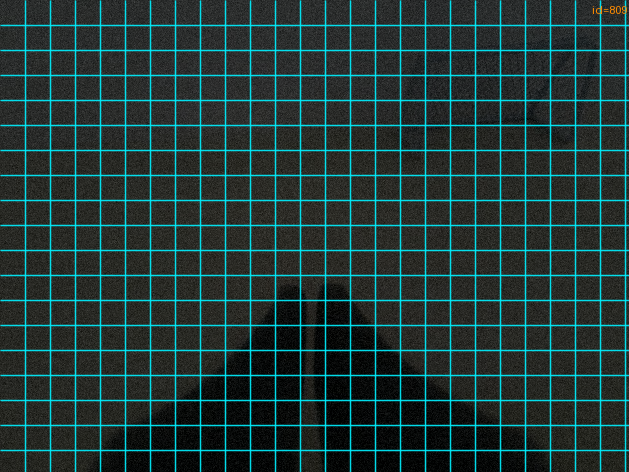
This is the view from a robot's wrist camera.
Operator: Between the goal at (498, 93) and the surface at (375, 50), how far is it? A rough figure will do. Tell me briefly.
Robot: The distance separating the surface at (375, 50) and the goal at (498, 93) is roughly 0.18 metres.
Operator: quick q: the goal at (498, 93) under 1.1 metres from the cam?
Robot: Yes.
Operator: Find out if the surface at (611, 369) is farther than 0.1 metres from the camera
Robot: Yes.
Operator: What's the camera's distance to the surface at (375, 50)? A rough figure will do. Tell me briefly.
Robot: The estimated depth of the surface at (375, 50) from the camera is 0.63 metres.
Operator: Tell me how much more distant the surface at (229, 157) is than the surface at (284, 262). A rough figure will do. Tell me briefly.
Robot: Depth-wise, the surface at (229, 157) exceeds the surface at (284, 262) by 0.19 metres.
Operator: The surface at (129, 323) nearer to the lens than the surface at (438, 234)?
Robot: Yes.
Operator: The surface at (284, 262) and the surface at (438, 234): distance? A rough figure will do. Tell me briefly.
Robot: Between the surface at (284, 262) and the surface at (438, 234), the distance is 0.15 metres.
